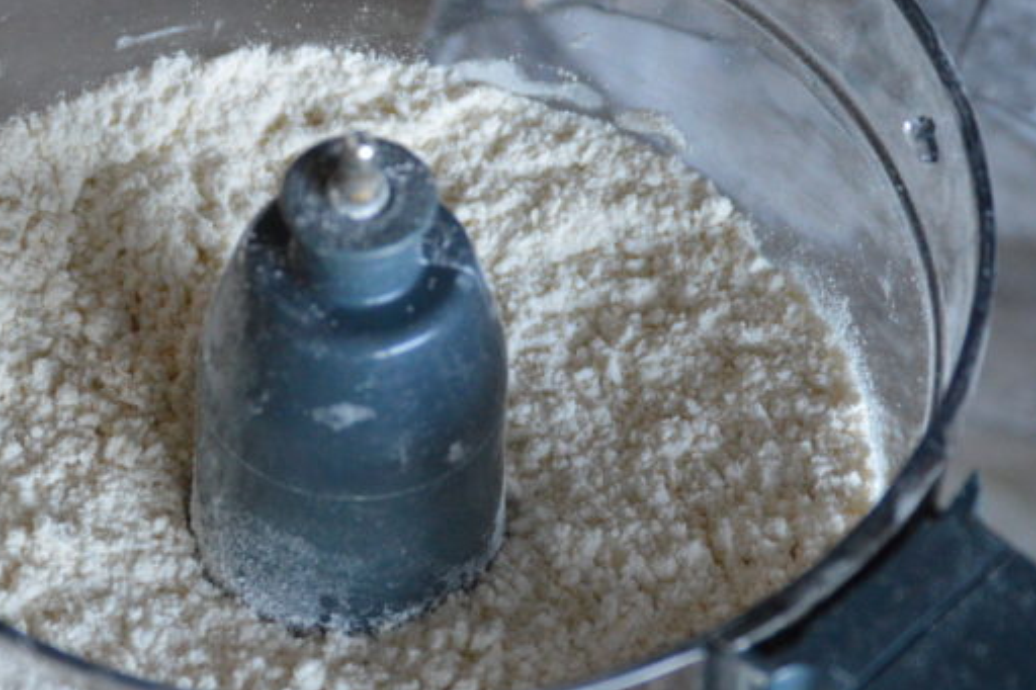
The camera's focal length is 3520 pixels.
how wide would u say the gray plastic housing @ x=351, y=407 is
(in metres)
0.045 metres

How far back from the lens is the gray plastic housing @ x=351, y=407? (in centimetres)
51.7 centimetres

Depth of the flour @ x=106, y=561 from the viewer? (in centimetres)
54.8 centimetres

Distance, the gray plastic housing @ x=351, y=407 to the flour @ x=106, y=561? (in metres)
0.054 metres

